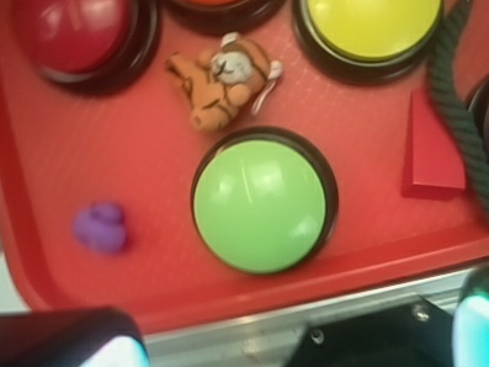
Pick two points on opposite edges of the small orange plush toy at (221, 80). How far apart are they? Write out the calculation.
Real size ≈ 5.0 cm
Endpoints: (185, 96), (270, 60)
Size in the image = √((270 - 185)² + (96 - 60)²) = 92 px
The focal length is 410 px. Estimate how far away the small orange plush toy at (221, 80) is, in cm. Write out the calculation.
Distance from the camera = focal length × real size / size in the image = 410 × 5.0 / 92 = 22.3 cm
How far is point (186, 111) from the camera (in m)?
0.245
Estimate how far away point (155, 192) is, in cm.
24.7
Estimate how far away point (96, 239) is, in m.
0.231
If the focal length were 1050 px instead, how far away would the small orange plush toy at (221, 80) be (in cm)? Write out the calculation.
Distance from the camera = focal length × real size / size in the image = 1050 × 5.0 / 92 = 57.1 cm
